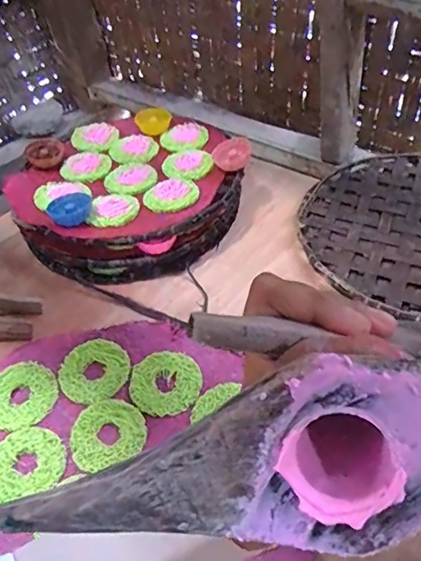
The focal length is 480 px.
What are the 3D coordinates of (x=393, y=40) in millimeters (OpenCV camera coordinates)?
(314, -410, 833)

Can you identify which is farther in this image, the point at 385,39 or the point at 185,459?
the point at 385,39

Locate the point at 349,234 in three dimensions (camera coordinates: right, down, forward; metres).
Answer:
(0.206, -0.069, 0.718)

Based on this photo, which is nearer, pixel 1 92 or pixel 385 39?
pixel 385 39

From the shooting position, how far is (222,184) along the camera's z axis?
2.431 ft

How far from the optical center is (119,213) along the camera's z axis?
2.278 feet

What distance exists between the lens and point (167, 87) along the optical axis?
47.13 inches

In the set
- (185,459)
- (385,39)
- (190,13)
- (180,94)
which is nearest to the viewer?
(185,459)

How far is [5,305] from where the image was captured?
66.8 centimetres

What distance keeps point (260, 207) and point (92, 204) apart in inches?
10.66

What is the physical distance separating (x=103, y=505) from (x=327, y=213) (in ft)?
2.098

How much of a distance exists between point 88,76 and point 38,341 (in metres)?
0.915

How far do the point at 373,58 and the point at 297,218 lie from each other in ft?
1.175

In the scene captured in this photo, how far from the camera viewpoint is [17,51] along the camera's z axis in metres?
1.222

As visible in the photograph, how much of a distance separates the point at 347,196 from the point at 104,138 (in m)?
0.435

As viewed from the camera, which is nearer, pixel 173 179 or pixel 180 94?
pixel 173 179

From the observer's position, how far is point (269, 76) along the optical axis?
101.2cm

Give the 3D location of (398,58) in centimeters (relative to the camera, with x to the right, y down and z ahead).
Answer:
(32.7, -38.6, 84.5)

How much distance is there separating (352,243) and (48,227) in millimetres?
436

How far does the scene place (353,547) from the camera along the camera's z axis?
16.8 cm

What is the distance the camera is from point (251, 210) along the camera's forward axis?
78.9 cm

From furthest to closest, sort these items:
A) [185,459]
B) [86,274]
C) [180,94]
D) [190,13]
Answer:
[180,94] > [190,13] > [86,274] > [185,459]

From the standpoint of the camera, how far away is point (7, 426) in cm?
53.3
